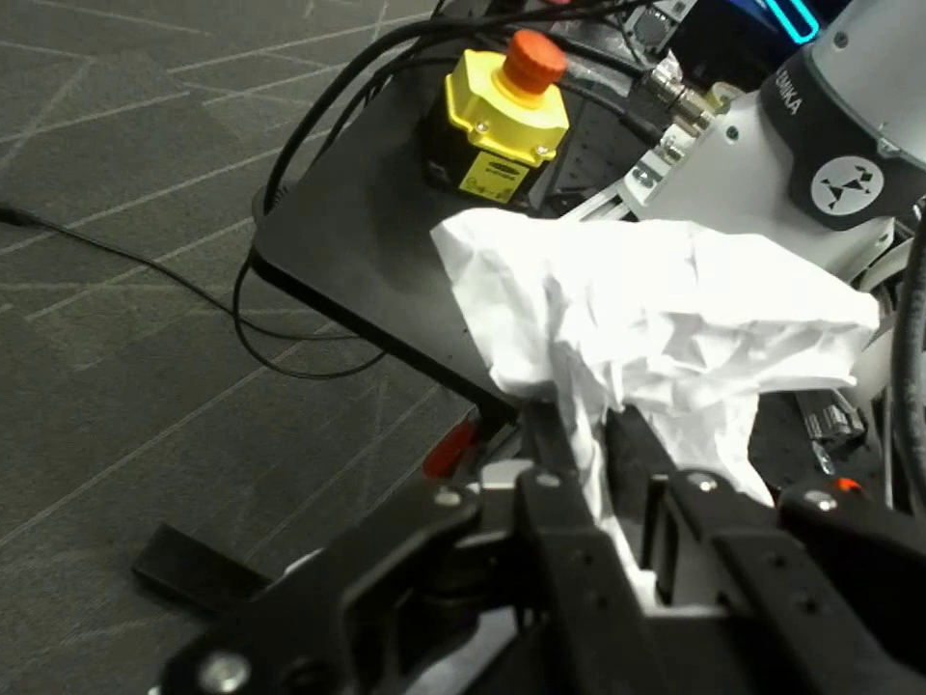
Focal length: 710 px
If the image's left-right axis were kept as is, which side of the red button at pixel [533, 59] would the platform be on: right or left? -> Left.
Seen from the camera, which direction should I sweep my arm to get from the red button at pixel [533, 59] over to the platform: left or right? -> Left.
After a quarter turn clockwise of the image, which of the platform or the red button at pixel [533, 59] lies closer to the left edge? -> The platform.
